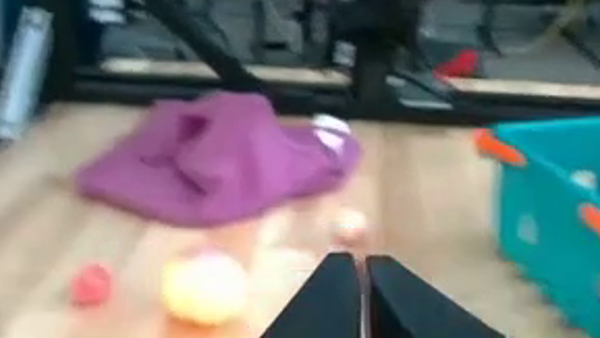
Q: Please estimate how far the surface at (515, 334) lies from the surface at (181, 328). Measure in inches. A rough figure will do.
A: 8 in.
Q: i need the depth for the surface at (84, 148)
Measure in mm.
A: 670 mm.
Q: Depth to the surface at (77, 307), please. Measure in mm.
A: 436 mm.
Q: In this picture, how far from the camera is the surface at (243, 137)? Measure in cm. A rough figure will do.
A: 60 cm.
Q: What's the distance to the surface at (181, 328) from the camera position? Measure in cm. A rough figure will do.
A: 42 cm.
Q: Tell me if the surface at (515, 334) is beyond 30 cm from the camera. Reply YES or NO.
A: YES.
